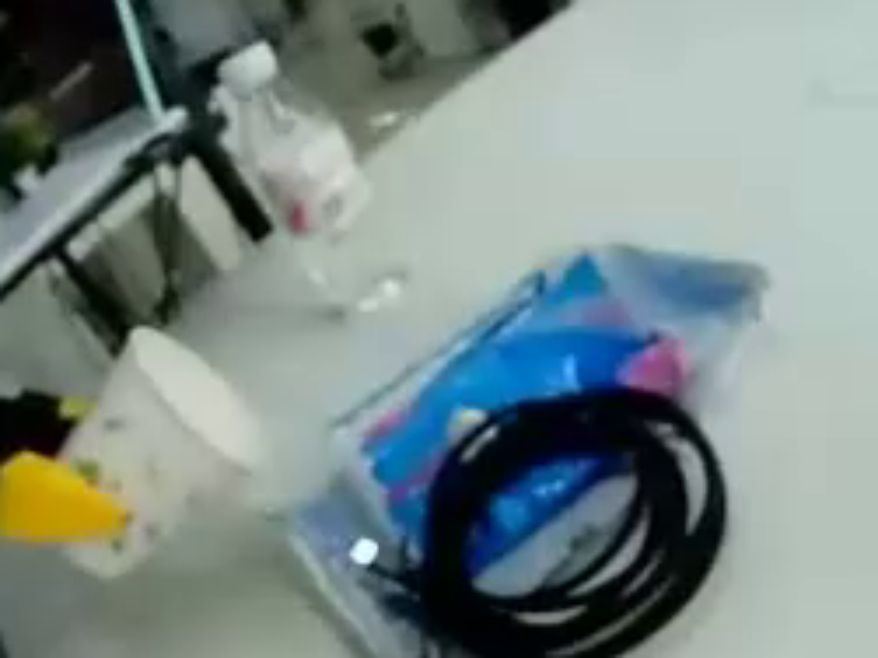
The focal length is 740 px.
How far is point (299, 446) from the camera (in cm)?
38.3
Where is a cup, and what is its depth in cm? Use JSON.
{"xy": [169, 446], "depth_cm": 24.8}
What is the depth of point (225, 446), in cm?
25.6
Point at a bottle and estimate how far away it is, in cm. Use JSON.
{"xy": [309, 169], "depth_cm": 41.2}
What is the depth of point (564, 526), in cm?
25.5
